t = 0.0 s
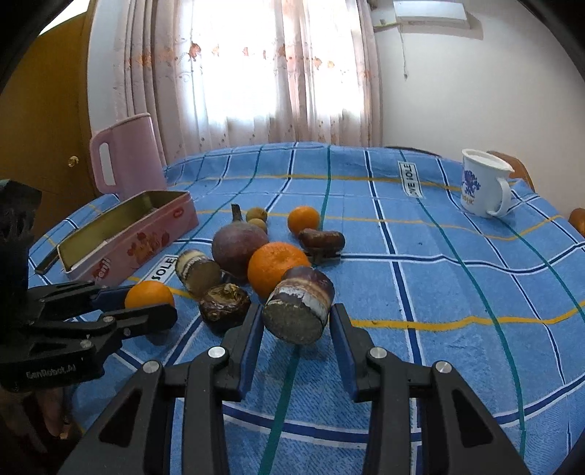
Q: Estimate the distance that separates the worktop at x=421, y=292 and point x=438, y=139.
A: 2.442 m
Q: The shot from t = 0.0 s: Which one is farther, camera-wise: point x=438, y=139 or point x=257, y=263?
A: Point x=438, y=139
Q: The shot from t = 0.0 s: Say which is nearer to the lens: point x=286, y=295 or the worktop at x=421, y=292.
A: Point x=286, y=295
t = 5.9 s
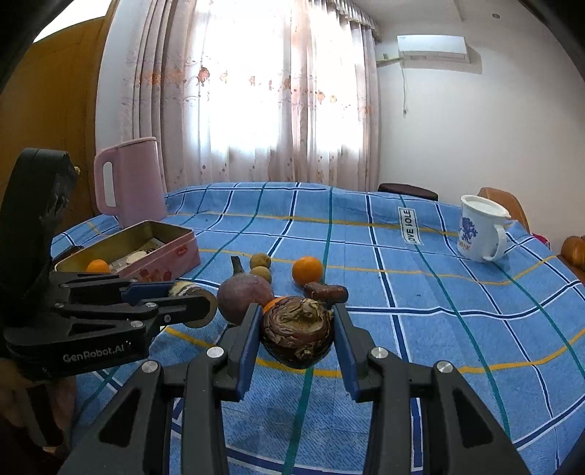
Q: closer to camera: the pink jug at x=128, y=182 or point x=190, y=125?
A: The pink jug at x=128, y=182
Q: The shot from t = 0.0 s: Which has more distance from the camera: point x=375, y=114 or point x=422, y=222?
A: Point x=375, y=114
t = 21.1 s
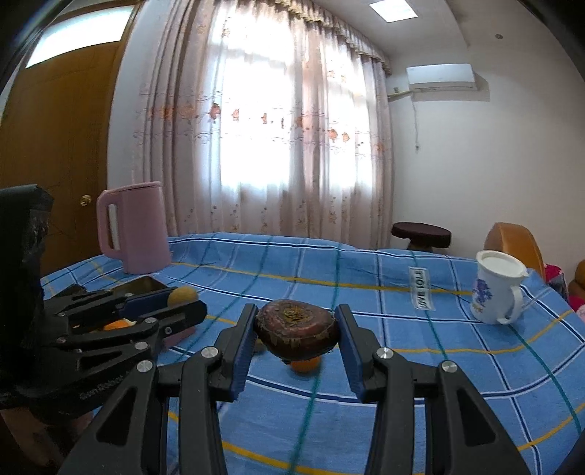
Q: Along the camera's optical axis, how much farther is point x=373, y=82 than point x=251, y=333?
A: 1.654 m
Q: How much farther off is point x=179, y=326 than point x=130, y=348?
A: 0.042 m
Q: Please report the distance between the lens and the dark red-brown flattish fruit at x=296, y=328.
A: 0.099 m
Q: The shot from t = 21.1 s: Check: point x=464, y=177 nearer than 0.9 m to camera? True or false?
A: False
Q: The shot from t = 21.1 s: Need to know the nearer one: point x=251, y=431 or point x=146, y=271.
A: Point x=251, y=431
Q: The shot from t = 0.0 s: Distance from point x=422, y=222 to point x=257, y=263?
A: 0.217 m
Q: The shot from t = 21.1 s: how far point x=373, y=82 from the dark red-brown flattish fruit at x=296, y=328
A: 2.587 m
